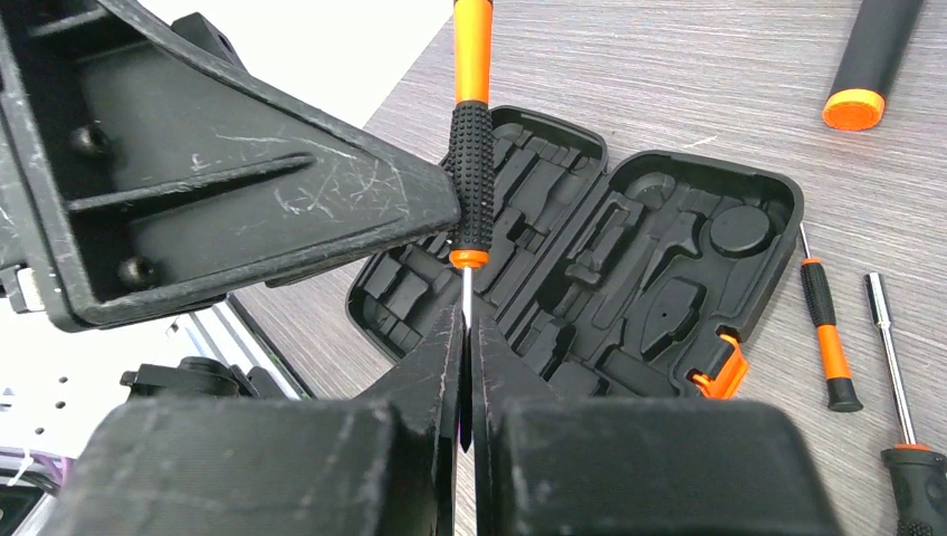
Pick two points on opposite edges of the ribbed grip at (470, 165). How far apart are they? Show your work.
Physical span ≈ 4.2 cm
Opposite edges: (470, 102), (470, 249)
Span in the image = 249 − 102 = 147 px
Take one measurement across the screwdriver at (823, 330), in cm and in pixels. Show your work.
Physical span ≈ 9.5 cm
Opposite edges: (804, 258), (846, 411)
Span in the image = √((846 − 804)² + (411 − 258)²) = 159 px
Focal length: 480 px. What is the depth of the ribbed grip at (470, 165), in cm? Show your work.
Depth = focal length × physical span ÷ span in the image = 480 × 4.2 ÷ 147 = 13.7 cm
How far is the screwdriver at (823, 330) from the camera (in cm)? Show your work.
Depth = focal length × physical span ÷ span in the image = 480 × 9.5 ÷ 159 = 28.7 cm
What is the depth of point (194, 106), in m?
0.11
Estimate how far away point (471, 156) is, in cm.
13.1
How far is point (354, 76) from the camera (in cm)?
67.6
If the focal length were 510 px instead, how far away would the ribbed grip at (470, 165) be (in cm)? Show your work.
Depth = focal length × physical span ÷ span in the image = 510 × 4.2 ÷ 147 = 14.6 cm
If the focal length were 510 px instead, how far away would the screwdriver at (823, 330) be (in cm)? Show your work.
Depth = focal length × physical span ÷ span in the image = 510 × 9.5 ÷ 159 = 30.5 cm
